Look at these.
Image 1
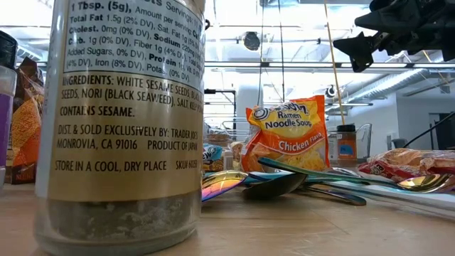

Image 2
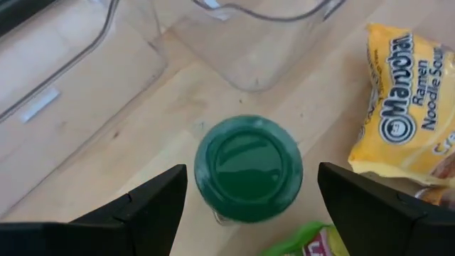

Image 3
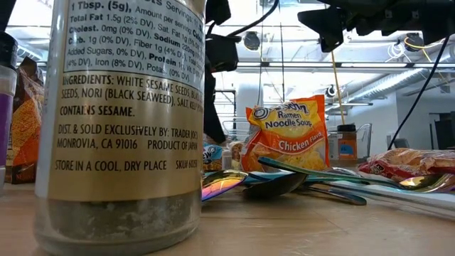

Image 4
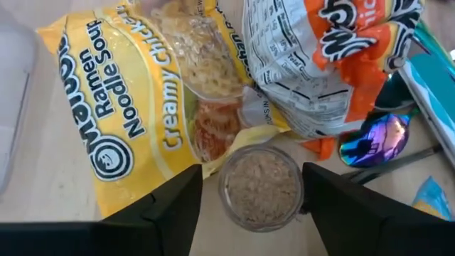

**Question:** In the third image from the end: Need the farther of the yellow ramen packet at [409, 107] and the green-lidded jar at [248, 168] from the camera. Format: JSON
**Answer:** {"value": "yellow ramen packet"}

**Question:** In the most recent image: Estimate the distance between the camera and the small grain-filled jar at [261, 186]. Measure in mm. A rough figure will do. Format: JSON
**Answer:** {"value_mm": 97}

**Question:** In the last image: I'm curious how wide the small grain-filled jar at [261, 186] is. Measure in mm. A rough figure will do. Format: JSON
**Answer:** {"value_mm": 36}

